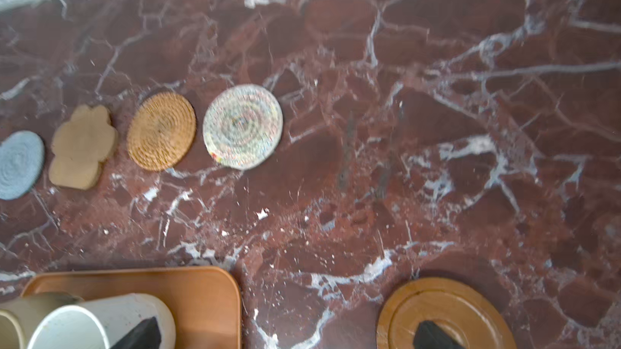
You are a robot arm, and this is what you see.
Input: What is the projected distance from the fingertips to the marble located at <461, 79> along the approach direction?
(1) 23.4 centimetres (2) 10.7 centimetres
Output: (1)
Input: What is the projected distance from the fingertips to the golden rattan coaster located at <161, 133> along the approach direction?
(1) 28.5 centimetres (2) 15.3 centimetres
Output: (1)
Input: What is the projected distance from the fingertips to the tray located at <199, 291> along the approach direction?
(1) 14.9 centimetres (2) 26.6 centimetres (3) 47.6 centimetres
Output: (1)
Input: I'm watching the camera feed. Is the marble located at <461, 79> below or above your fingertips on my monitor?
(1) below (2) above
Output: (2)
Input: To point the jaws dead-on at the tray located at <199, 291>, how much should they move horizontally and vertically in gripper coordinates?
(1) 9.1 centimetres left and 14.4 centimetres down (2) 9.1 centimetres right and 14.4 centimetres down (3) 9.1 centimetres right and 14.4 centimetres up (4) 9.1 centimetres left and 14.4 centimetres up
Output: (1)
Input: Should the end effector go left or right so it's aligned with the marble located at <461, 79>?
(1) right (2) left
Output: (1)
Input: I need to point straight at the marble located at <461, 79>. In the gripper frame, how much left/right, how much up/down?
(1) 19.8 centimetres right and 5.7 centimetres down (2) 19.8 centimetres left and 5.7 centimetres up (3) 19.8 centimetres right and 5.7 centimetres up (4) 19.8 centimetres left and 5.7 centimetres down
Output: (3)
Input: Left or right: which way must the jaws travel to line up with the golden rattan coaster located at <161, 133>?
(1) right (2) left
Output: (2)
